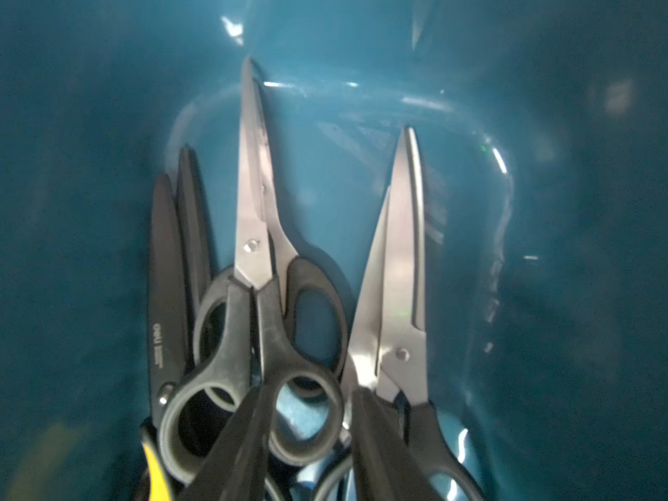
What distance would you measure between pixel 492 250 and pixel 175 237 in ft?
0.440

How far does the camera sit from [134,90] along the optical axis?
96 mm

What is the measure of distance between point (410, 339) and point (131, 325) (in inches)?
4.80

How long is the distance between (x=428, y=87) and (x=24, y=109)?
132 millimetres

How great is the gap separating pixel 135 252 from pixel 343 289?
93 millimetres

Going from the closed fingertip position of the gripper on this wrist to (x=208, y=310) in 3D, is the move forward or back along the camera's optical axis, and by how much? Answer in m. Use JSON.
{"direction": "forward", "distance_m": 0.021}

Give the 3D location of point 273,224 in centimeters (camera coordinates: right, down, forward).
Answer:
(-2.6, -1.0, 11.5)

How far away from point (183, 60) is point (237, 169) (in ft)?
0.140

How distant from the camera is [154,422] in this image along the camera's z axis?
0.115m

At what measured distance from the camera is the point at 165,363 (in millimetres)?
115

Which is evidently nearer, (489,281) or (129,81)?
(129,81)

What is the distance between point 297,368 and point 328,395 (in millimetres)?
21

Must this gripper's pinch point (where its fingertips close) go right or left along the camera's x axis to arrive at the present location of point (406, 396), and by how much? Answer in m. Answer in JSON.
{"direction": "right", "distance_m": 0.039}

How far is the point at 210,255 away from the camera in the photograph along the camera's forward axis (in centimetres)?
12.0

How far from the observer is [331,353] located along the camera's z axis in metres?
0.131

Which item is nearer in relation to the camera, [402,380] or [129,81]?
[129,81]

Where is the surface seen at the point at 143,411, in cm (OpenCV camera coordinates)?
(-8.9, 7.0, 12.3)

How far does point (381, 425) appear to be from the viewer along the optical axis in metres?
0.078

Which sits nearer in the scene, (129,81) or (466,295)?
(129,81)

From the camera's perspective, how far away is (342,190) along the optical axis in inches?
4.65

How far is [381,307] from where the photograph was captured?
12.0 centimetres

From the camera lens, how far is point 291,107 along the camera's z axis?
0.113 metres

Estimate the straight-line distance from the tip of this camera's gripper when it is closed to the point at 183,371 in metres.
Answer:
0.060

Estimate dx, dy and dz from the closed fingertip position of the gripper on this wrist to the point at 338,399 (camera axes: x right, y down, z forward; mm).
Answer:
(10, 8, 21)

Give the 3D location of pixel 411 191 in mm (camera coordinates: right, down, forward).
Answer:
(30, -22, 114)
